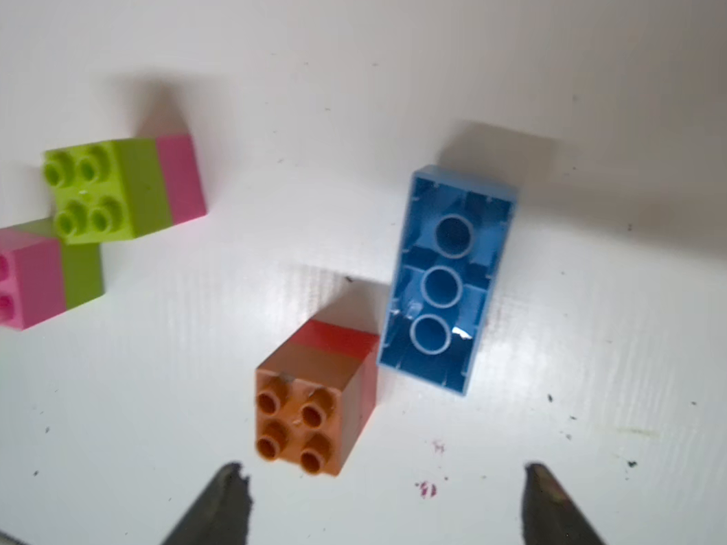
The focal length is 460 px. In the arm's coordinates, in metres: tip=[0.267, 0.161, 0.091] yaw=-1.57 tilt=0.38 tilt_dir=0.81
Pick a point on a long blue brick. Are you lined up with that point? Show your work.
Long blue brick: at (447, 281)
Where the gripper would land: (434, 370)
Error right in the image ≈ 0.004 m
Error up in the image ≈ 0.028 m
Image right, in the arm's axes = (cos(yaw), sin(yaw)) = (cos(-1.57), sin(-1.57)) = (0.001, -1.000)
Image up, in the arm's axes = (-sin(yaw), cos(yaw)) = (1.000, 0.001)
Move = error right · image right + error up · image up = 0.004 · (0.001, -1.000) + 0.028 · (1.000, 0.001) = (0.028, -0.004) m
Target = tip + move = (0.267, 0.161) + (0.028, -0.004) = (0.295, 0.157) m
Distance to move = √(0.028² + (-0.004)²) = 0.028 m
Lined up (within 0.02 m)? 0.028 ≥ 0.02, so no
